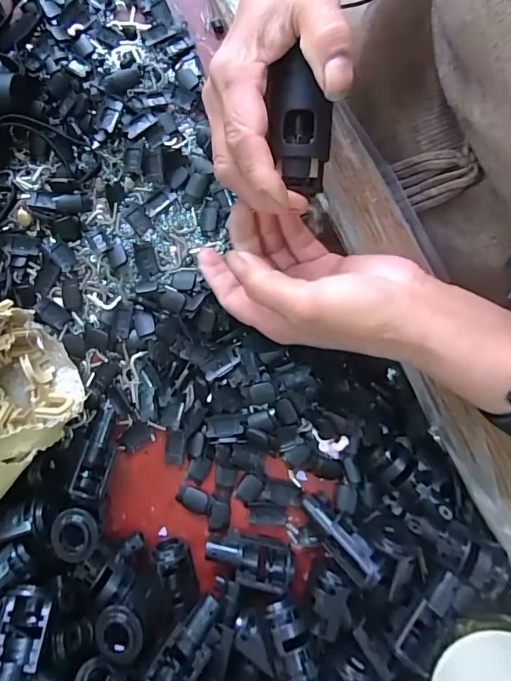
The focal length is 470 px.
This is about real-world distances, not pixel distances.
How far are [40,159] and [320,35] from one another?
229mm

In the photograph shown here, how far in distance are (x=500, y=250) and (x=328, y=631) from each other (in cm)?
25.3

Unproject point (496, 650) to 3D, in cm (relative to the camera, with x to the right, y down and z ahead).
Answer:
(12.0, 15.2, 30.9)

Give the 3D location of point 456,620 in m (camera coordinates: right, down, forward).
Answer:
(0.110, 0.151, 0.334)

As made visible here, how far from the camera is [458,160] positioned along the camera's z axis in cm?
29.9

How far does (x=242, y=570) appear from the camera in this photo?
328mm

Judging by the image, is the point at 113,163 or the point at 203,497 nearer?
the point at 113,163

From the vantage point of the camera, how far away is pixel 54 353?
1.021ft

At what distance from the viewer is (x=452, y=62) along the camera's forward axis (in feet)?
0.808

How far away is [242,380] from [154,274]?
9.3cm

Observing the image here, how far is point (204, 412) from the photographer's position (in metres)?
0.324

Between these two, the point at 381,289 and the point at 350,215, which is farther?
the point at 350,215

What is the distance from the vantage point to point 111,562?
1.016 ft

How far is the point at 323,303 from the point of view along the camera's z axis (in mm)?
226

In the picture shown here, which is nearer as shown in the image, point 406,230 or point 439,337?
point 439,337

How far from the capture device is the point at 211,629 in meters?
0.314

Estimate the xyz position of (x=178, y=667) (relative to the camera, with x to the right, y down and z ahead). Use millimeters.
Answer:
(-49, 177, 312)

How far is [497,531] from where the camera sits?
0.332 meters

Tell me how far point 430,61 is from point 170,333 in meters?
0.249

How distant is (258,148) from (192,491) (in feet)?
0.762

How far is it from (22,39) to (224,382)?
0.957 feet
